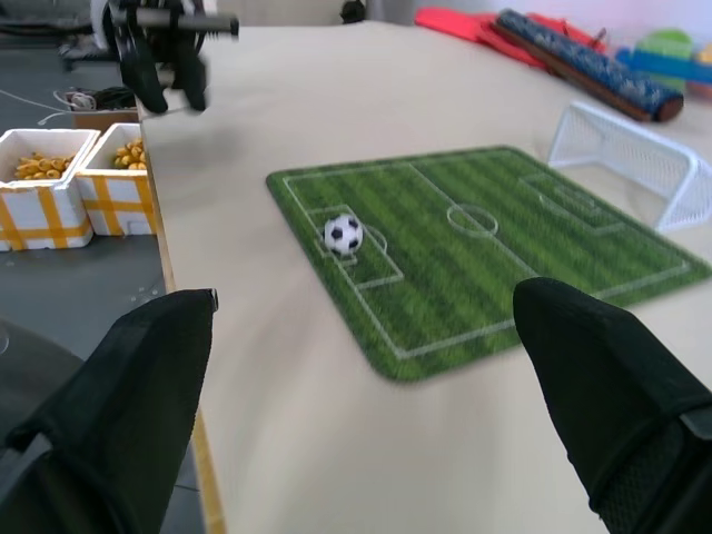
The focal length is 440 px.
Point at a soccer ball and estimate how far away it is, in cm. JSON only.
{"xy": [342, 230], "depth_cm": 23.9}
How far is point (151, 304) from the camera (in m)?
0.08
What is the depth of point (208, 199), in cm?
28.8
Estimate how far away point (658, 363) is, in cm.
6.4
